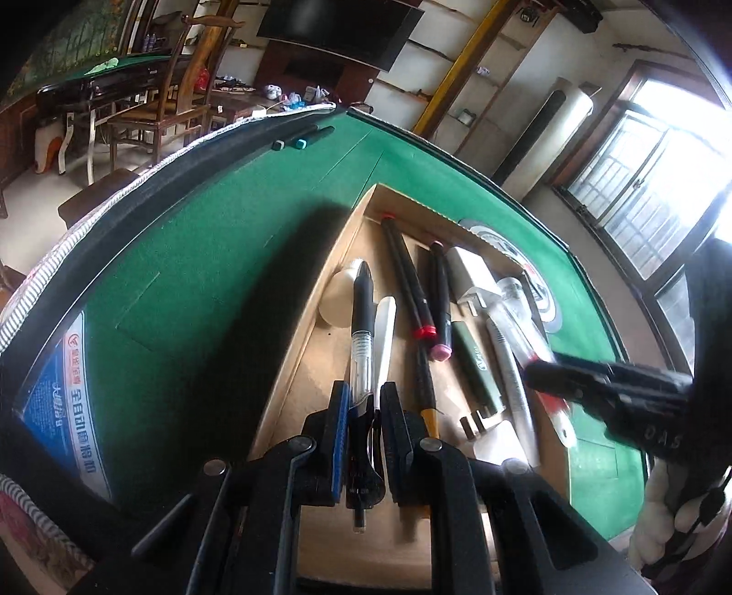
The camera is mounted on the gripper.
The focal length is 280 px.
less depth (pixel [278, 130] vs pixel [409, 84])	Pixel [278, 130].
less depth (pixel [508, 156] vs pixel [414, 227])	Pixel [414, 227].
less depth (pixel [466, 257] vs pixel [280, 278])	Pixel [280, 278].
